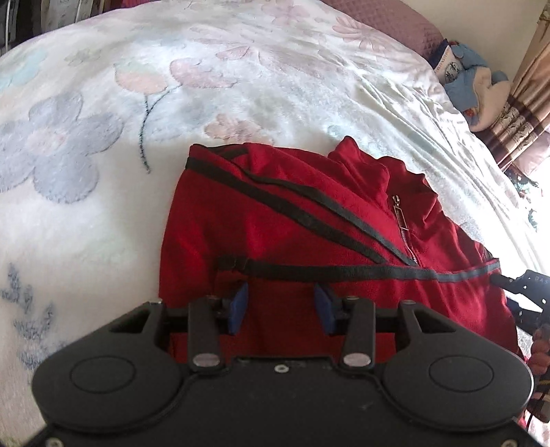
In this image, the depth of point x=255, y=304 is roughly 13.5 cm.
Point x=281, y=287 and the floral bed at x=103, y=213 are 12.9 cm apart.
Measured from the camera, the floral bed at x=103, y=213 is 14.1 cm away.
